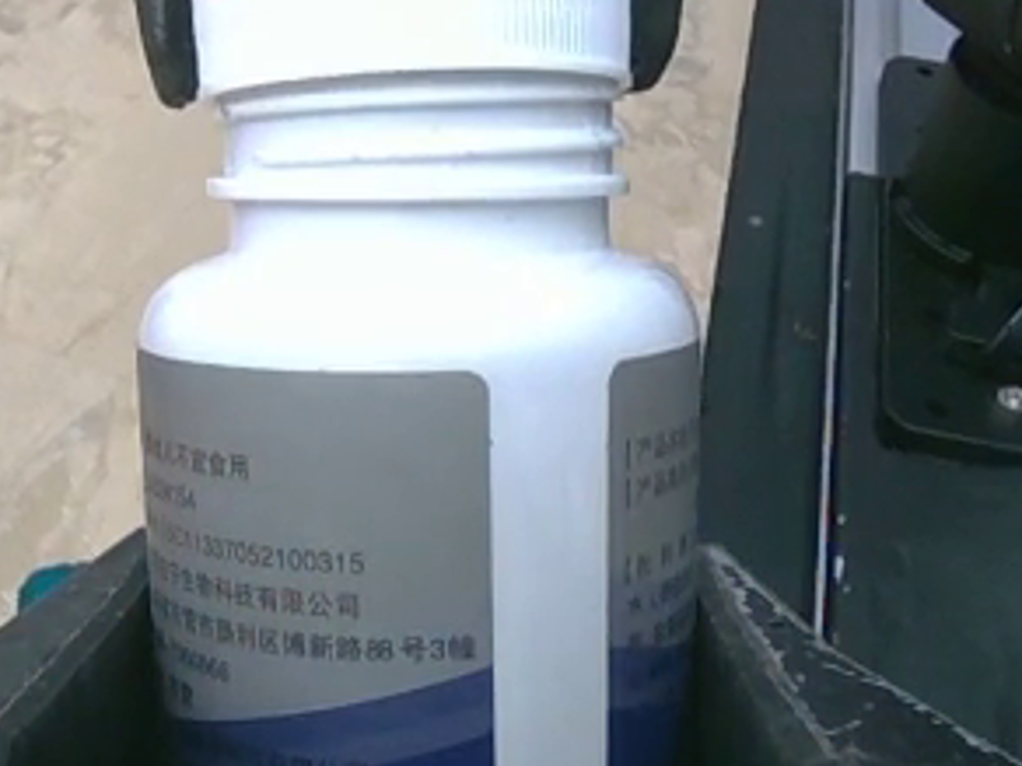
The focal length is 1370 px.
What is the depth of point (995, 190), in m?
0.405
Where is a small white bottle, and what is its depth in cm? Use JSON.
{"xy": [404, 557], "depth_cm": 10.2}
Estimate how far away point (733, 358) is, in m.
0.412
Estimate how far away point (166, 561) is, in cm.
11.2
